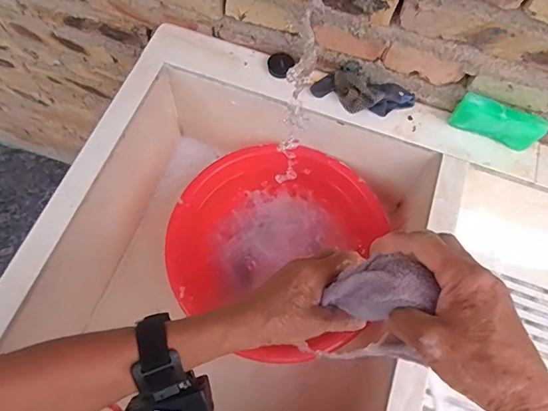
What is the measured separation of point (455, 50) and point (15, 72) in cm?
94.7

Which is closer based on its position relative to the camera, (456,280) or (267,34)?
(456,280)

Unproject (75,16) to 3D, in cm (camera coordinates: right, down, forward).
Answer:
(-32.8, -31.1, 72.1)

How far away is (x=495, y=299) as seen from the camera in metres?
0.26

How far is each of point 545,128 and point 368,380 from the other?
40.5cm

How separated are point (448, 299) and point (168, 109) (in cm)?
53.7

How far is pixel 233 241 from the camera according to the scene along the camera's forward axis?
0.68 metres

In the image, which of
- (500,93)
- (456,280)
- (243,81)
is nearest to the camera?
(456,280)

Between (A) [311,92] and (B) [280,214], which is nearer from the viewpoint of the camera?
(A) [311,92]

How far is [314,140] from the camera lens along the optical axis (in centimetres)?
63.8

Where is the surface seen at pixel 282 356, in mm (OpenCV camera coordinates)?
(11, 187, 540)

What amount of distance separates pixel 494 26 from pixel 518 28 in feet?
0.08

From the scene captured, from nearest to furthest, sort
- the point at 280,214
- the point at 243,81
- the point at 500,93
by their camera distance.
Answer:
1. the point at 500,93
2. the point at 243,81
3. the point at 280,214

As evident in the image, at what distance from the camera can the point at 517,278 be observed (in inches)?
24.85

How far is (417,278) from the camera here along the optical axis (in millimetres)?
296

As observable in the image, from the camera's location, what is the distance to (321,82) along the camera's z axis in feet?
2.04

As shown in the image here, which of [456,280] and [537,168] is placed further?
[537,168]

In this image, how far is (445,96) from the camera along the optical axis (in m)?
0.59

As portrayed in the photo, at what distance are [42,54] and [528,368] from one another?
37.90 inches

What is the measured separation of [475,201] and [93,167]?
52.6cm

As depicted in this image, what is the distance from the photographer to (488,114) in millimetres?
550

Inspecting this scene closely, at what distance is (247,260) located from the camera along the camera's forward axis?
672 mm

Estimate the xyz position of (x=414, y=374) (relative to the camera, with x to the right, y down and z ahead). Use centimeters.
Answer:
(15.2, 18.2, 47.2)
